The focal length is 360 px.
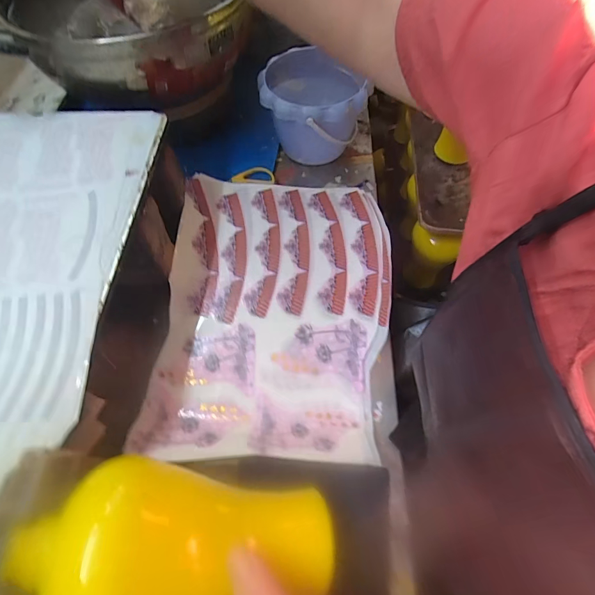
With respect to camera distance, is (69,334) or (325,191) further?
(325,191)

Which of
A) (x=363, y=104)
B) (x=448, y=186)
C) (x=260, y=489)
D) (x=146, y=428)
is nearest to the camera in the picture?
(x=260, y=489)

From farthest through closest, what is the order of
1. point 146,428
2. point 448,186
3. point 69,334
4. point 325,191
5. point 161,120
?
point 448,186
point 325,191
point 161,120
point 146,428
point 69,334

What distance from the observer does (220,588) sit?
22.5 cm

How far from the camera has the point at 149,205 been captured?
402 millimetres

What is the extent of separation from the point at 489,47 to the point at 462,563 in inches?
14.25

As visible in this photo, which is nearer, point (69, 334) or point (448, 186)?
point (69, 334)

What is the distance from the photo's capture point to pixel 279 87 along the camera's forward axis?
575 mm

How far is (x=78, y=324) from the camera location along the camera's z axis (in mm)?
312

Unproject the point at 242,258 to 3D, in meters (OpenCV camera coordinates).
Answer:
(-0.076, -0.053, 0.498)

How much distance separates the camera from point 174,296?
45.8cm

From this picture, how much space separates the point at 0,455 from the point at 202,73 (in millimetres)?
470

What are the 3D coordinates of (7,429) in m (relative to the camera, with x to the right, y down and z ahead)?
(-0.220, 0.100, 0.276)

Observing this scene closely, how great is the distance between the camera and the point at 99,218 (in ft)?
1.194

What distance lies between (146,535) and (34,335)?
19.5 cm

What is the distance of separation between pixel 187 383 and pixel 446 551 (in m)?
0.291

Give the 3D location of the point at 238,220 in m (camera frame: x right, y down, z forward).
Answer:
(-0.085, -0.112, 0.530)

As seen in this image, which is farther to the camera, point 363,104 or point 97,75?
point 363,104

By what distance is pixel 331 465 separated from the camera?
0.317m

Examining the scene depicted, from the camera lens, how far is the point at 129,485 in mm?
235

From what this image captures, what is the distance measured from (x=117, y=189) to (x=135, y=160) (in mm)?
42

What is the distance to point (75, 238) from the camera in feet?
1.157

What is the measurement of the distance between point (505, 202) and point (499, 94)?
0.071 metres
